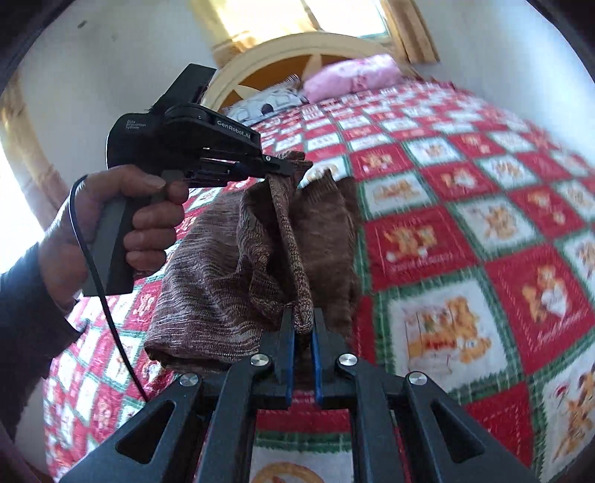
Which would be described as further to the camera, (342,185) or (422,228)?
(342,185)

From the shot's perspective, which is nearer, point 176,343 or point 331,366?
point 331,366

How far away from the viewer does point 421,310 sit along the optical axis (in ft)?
0.437

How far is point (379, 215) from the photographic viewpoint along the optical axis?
8.98 inches

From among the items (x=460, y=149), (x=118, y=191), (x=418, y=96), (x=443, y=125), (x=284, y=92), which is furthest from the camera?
(x=284, y=92)

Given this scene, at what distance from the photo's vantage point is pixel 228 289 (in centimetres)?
16.6

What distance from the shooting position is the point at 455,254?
6.05 inches

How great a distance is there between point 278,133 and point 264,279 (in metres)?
0.709

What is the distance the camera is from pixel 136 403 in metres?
0.157

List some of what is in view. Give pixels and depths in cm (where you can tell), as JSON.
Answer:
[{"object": "brown knit garment", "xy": [231, 260]}, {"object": "pink pillow", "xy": [350, 76], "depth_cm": 89.1}, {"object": "checked quilt", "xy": [465, 230], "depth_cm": 16.6}]

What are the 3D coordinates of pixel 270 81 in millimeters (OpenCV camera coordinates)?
(-200, -1218, 1240)

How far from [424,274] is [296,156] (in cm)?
18.8

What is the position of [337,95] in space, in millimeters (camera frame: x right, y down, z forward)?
(199, -838, 965)

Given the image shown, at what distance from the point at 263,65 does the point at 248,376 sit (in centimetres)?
174.7

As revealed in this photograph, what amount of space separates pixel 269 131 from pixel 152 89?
1.558 metres

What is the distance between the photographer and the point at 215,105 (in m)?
1.373

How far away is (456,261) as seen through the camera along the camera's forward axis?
14.8 centimetres

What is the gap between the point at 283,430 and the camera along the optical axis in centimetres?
10.8
